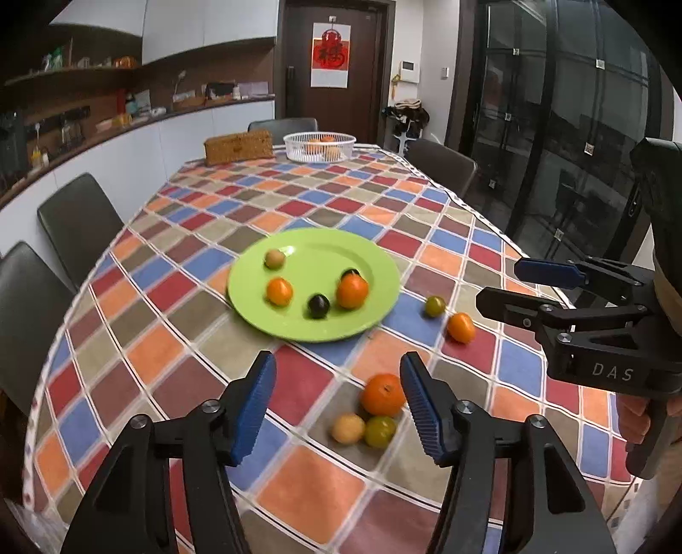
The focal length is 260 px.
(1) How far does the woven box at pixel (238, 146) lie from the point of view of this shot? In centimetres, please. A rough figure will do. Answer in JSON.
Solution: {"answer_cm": 80}
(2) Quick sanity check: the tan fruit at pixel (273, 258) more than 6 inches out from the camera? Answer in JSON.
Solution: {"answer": true}
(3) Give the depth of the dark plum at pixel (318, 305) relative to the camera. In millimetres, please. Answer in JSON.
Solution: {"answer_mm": 285}
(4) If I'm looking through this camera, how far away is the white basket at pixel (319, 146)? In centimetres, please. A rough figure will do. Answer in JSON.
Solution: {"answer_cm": 78}
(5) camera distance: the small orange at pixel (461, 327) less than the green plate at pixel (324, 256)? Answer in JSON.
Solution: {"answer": true}
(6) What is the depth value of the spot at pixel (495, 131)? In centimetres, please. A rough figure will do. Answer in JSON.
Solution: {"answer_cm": 131}
